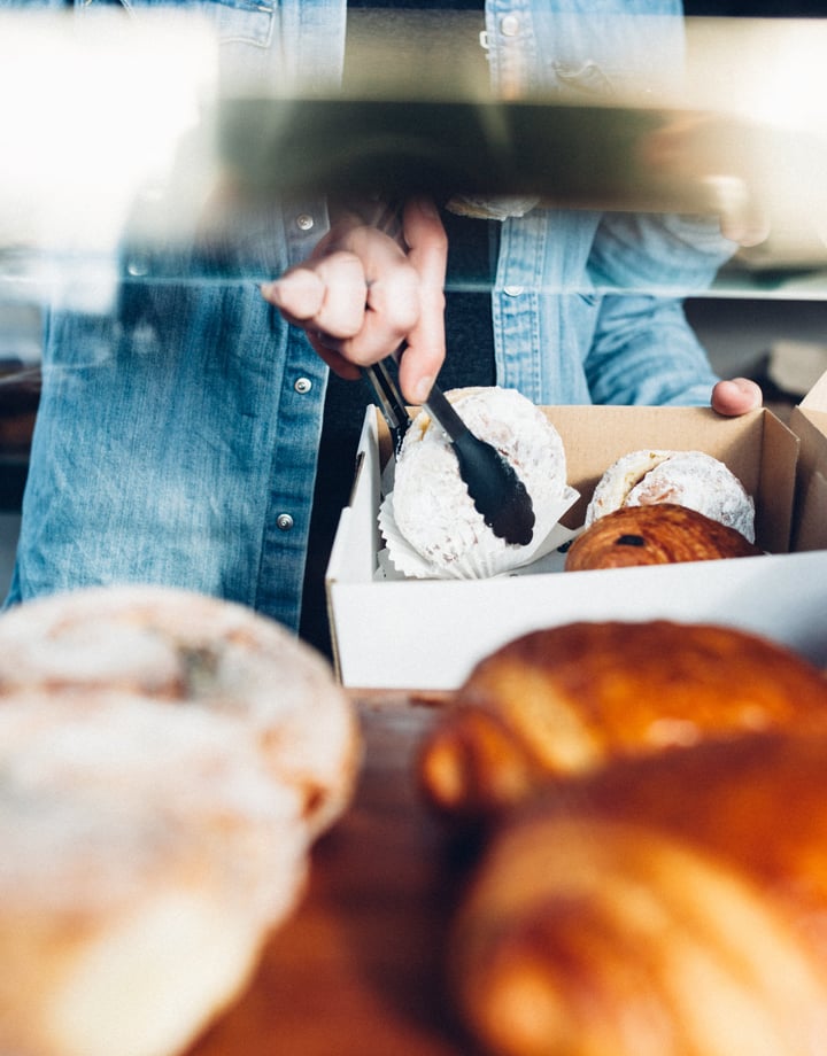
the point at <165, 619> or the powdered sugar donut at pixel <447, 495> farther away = The powdered sugar donut at pixel <447, 495>.
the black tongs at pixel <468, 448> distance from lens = 63 centimetres.
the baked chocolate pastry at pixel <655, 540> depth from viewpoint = 58 centimetres.
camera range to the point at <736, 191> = 49 centimetres.
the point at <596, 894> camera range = 32 centimetres.
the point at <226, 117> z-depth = 51 centimetres.
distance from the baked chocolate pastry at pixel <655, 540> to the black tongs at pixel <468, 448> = 11 centimetres.
